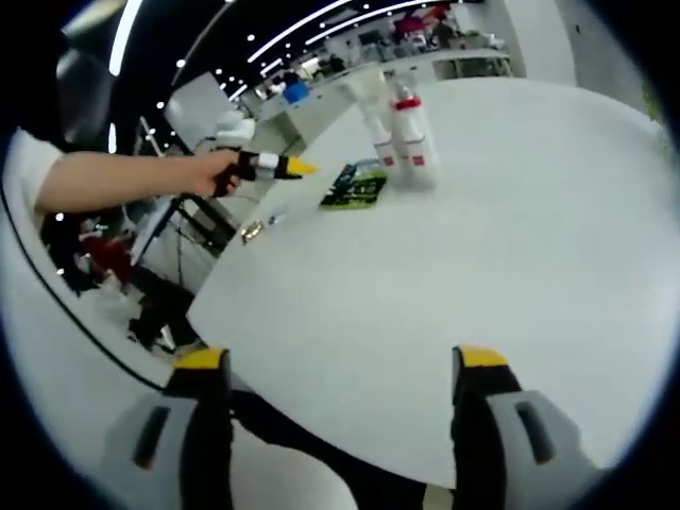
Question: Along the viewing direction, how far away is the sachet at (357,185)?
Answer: 15.1 inches.

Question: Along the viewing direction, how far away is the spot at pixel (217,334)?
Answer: 12.3 inches.

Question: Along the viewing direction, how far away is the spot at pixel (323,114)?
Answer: 93.2 inches.

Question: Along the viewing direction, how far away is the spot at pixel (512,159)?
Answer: 10.1 inches.

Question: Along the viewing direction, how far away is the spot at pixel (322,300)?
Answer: 10.4 inches.

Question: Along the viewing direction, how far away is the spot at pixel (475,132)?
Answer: 13.4 inches.

